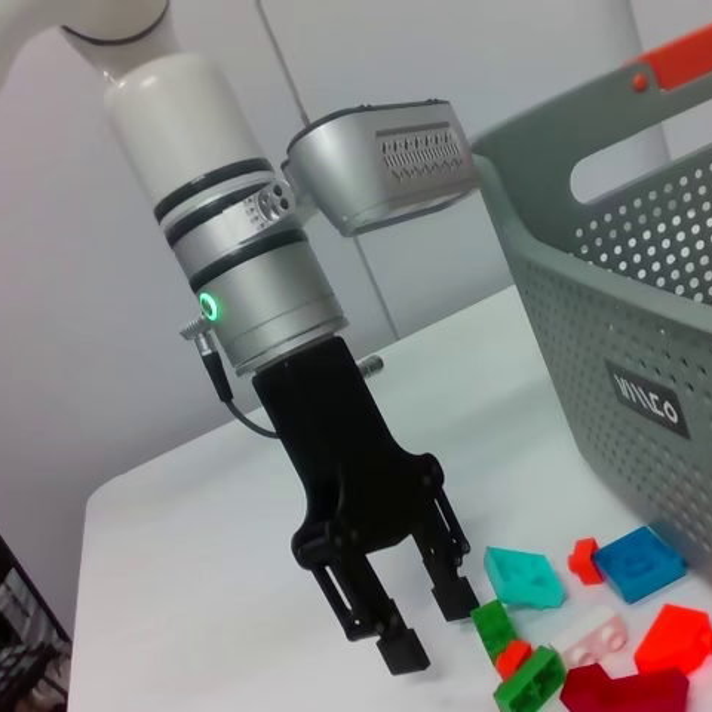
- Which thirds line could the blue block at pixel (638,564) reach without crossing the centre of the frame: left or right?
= right
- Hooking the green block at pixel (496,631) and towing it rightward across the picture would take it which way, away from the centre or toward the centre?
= away from the centre
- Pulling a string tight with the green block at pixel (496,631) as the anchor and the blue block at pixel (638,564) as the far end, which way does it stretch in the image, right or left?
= right
